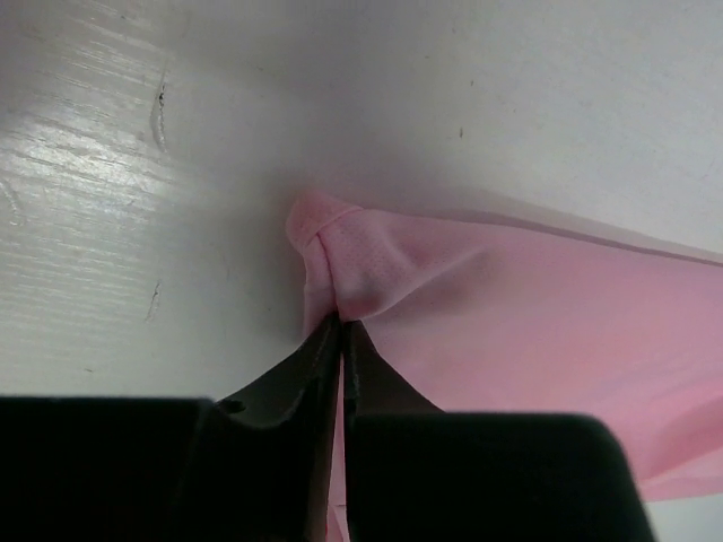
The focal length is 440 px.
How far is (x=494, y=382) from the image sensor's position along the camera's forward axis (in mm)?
186

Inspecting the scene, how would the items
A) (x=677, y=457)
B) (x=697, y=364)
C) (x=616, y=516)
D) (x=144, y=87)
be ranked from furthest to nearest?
(x=677, y=457), (x=697, y=364), (x=144, y=87), (x=616, y=516)

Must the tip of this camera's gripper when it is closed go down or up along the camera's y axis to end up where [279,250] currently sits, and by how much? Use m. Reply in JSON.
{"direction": "up", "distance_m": 0.025}

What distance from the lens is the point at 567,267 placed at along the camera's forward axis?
0.16m

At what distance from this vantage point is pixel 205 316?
0.14m

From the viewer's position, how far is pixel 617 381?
20.4 centimetres

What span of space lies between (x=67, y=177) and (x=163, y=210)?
0.076 feet

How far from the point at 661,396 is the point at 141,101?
10.10 inches

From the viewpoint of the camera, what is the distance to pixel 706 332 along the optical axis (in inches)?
7.91

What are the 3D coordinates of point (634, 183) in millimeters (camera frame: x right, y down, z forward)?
(97, -32, 155)

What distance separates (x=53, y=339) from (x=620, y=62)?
18.9 centimetres

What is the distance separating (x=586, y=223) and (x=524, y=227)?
1.01 inches

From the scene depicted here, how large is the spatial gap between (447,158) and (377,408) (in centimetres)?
8.4

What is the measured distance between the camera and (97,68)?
0.10 meters

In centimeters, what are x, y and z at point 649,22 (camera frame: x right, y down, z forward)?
(8.2, -7.2, 12.4)

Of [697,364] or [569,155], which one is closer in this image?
[569,155]

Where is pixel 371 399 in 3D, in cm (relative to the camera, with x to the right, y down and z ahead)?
(0.2, 2.3, 8.1)

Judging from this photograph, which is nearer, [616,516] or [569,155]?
[616,516]

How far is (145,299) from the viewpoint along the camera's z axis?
0.435 feet

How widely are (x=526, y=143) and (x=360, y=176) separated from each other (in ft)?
0.17

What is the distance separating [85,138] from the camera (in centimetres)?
10.6

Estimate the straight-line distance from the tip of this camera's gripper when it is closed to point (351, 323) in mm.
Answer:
13

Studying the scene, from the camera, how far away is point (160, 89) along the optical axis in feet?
0.34

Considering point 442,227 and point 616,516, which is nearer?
point 616,516

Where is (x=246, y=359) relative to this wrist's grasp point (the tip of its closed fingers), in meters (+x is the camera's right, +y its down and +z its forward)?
(-0.034, 0.012, 0.006)

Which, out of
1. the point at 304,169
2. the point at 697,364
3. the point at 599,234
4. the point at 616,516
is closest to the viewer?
the point at 616,516

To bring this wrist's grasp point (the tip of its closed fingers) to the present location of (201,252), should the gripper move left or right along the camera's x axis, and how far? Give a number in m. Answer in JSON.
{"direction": "left", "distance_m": 0.040}
